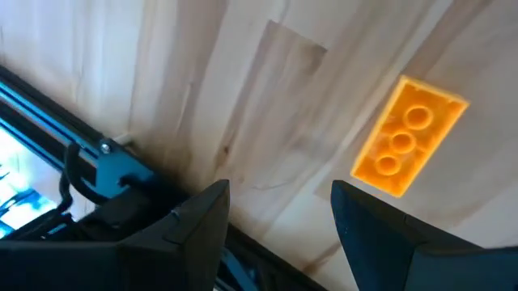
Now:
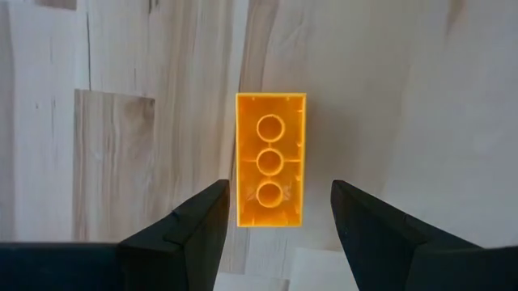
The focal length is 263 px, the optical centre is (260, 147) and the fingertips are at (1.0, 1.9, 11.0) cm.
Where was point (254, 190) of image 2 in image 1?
[377, 156]
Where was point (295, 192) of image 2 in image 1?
[406, 171]
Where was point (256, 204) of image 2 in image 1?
[372, 167]
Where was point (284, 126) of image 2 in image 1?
[431, 121]
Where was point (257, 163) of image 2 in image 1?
[391, 139]
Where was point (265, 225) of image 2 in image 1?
[373, 185]
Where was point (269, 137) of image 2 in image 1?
[415, 124]
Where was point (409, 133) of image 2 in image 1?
out of view
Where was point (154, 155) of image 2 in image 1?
[308, 93]
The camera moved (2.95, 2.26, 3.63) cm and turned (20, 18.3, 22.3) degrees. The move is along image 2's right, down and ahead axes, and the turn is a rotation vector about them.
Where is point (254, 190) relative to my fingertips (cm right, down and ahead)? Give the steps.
In image 1: (377, 156)
Lens distortion: small
With the camera's turn undone = (377, 156) rotated by (-20, -18.3, -22.3) degrees = (303, 217)
Shift in x = 303 − 254 = 49 px
Pixels from centre = 303 − 260 = 43 px
Depth = (focal length × move right − pixels from centre × move ahead) / shift = (263 × 2.95 − 43 × 3.63) / 49 = (775.85 − 156.09) / 49 = 619.76 / 49 = 12.6 cm
Right of the camera = (x − centre x) × depth / focal length = (254 − 260) × 12.6 / 263 = -0.3 cm
Down from the camera = (y − centre y) × depth / focal length = (190 − 147) × 12.6 / 263 = 2.1 cm
From the fingertips = (right, down, depth) − fingertips = (-0.3, 2.1, 12.6) − (1.0, 1.9, 11.0) = (-1.3, 0.2, 1.6) cm
Would the fingertips close on that exact spot? no
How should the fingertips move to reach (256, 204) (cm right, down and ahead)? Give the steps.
In image 1: (372, 167)
Lens distortion: small
With the camera's turn undone = (372, 167) rotated by (-20, -18.3, -22.3) degrees = (304, 229)
Shift in x = 304 − 256 = 48 px
Pixels from centre = 304 − 260 = 44 px
Depth = (focal length × move right − pixels from centre × move ahead) / shift = (263 × 2.95 − 44 × 3.63) / 48 = (775.85 − 159.72) / 48 = 616.13 / 48 = 12.8 cm
Right of the camera = (x − centre x) × depth / focal length = (256 − 260) × 12.8 / 263 = -0.2 cm
Down from the camera = (y − centre y) × depth / focal length = (204 − 147) × 12.8 / 263 = 2.8 cm
From the fingertips = (right, down, depth) − fingertips = (-0.2, 2.8, 12.8) − (1.0, 1.9, 11.0) = (-1.2, 0.9, 1.8) cm
Would the fingertips close on that exact spot? maybe
